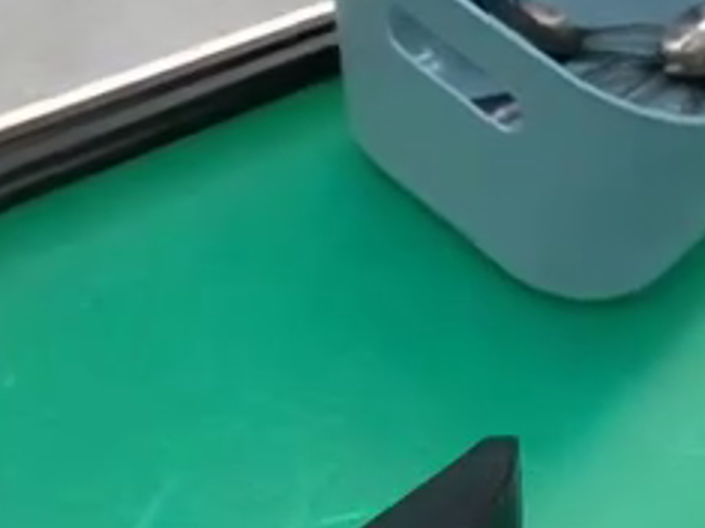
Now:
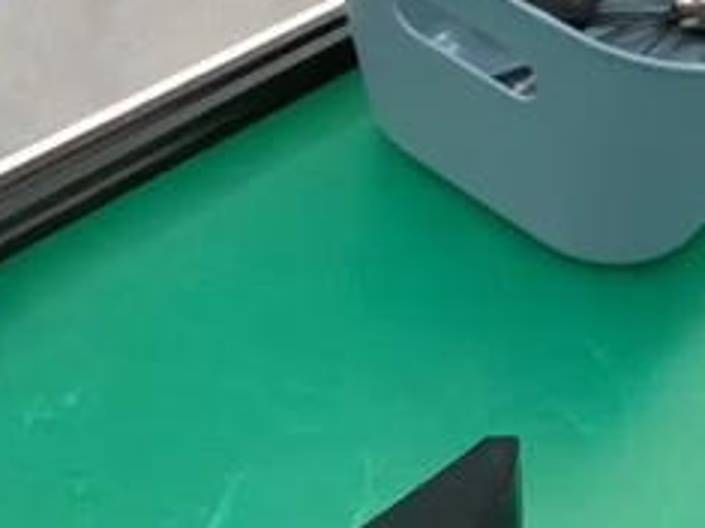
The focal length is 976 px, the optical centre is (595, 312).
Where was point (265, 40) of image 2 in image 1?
[248, 38]
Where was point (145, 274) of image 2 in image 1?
[99, 261]
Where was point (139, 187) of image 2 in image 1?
[103, 172]
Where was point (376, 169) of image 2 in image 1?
[347, 179]
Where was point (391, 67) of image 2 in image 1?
[373, 80]
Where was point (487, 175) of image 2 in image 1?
[458, 198]
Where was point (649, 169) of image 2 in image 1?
[620, 211]
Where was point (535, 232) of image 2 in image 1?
[500, 260]
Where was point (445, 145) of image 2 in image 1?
[419, 164]
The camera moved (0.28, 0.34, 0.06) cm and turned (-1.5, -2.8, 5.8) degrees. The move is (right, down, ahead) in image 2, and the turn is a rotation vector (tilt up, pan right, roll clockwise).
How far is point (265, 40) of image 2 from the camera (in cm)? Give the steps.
Same point in image 1: (248, 38)
Lens distortion: small
Corrected for the turn = (248, 38) rotated by (1.5, 2.8, -5.8) degrees = (272, 49)
Parallax in y = 49 - 40 = 9 px, too small to triangulate
Depth by eye: about 40.9 cm
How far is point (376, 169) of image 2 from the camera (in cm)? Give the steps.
Same point in image 1: (347, 179)
Lens distortion: small
Corrected for the turn = (347, 179) rotated by (1.5, 2.8, -5.8) degrees = (383, 178)
Parallax in y = 178 - 169 = 9 px, too small to triangulate
Depth by eye: about 39.2 cm
